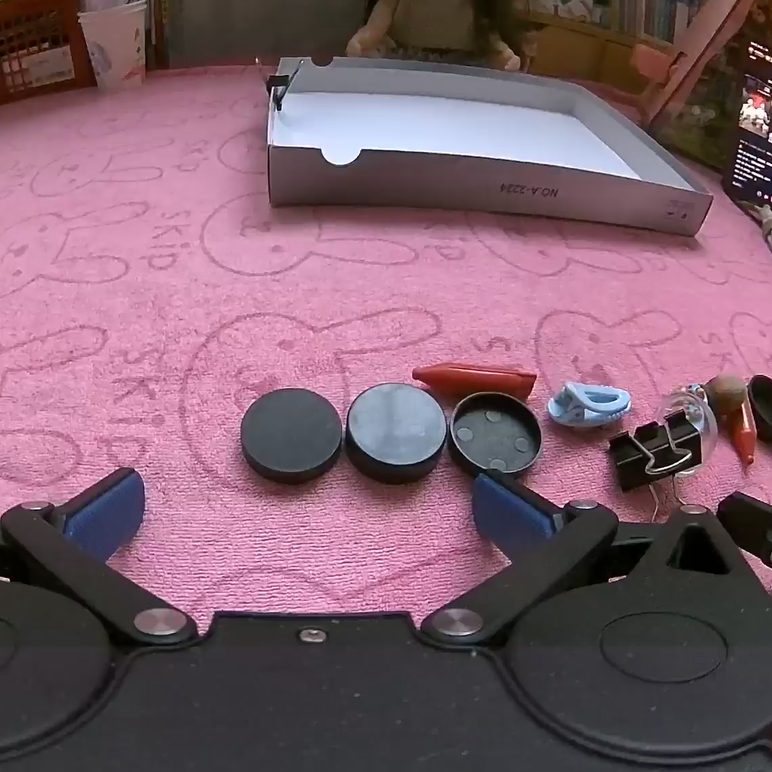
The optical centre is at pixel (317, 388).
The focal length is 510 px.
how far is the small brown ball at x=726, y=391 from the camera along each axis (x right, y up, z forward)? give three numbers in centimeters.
[17.8, -1.7, 16.3]
